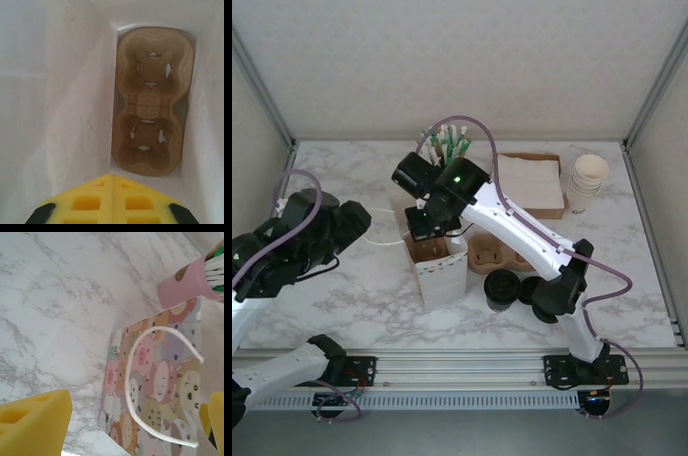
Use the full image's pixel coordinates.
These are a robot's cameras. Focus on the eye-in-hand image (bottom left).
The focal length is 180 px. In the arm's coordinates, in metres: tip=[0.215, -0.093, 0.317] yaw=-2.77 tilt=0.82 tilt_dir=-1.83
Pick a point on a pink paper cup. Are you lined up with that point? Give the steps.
Pink paper cup: pixel (184, 285)
Where the gripper would land, going straight down: (56, 374)
Error right in the picture ≈ 0.246 m
Error up in the picture ≈ 0.206 m
Picture right, in the arm's axes = (cos(yaw), sin(yaw)) = (cos(-2.77), sin(-2.77)) = (-0.932, -0.363)
Picture up, in the arm's axes = (-sin(yaw), cos(yaw)) = (0.363, -0.932)
Move = error right * picture right + error up * picture up = 0.246 * (-0.932, -0.363) + 0.206 * (0.363, -0.932) = (-0.154, -0.281) m
Target = tip + move = (0.215, -0.093) + (-0.154, -0.281) = (0.061, -0.374) m
Distance to move = sqrt((-0.154)^2 + (-0.281)^2) = 0.320 m
Lined up (within 0.02 m)? 0.320 >= 0.02, so no
